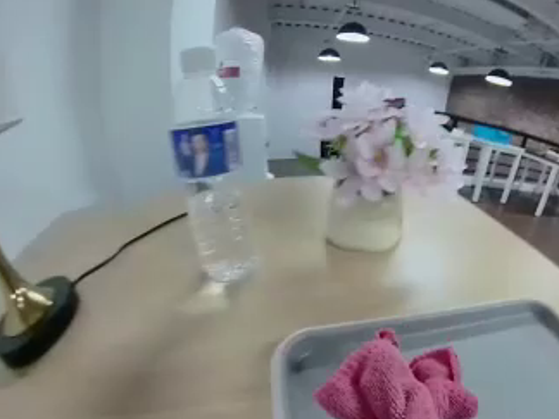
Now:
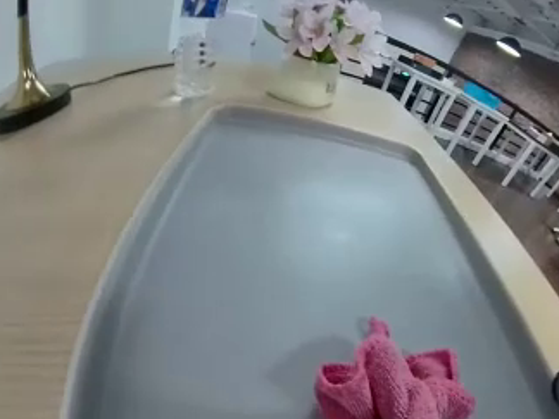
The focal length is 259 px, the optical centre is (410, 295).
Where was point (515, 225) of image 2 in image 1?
[556, 253]
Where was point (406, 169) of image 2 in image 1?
[553, 341]
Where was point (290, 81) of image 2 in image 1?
[353, 225]
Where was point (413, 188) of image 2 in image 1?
out of view
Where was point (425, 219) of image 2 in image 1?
out of view
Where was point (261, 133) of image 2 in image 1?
hidden
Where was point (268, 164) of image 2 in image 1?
out of view
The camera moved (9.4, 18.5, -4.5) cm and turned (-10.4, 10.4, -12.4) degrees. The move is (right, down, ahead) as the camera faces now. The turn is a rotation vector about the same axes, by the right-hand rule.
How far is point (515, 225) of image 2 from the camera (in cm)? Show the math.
Same point in image 1: (556, 253)
Lens distortion: too large to triangulate
Estimated depth ≈ 264.2 cm
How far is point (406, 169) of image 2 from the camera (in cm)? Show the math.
Same point in image 1: (553, 341)
Lens distortion: too large to triangulate
Estimated depth ≈ 31.3 cm
